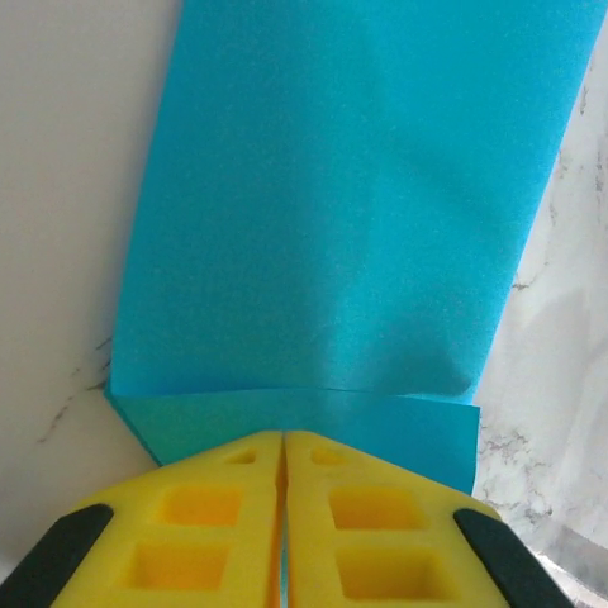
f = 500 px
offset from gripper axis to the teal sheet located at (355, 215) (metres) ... 0.012 to the right, 0.043 up
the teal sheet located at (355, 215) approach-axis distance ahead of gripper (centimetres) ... 1.6
